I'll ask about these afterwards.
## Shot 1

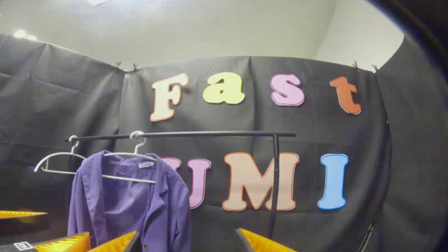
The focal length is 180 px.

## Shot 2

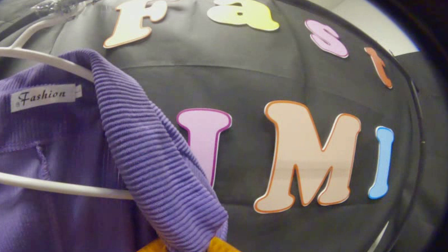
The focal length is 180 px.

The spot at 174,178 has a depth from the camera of 9.6 cm.
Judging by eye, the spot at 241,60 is 47.9 cm from the camera.
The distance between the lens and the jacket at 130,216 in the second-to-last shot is 49.9 cm.
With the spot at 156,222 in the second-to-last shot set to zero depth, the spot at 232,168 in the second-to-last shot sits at 33.1 cm.
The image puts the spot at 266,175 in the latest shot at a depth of 41.9 cm.
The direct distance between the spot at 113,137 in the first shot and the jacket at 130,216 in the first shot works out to 36.5 cm.
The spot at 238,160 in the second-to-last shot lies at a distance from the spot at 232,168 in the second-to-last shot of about 5.1 cm.
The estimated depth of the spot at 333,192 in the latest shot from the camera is 43.4 cm.
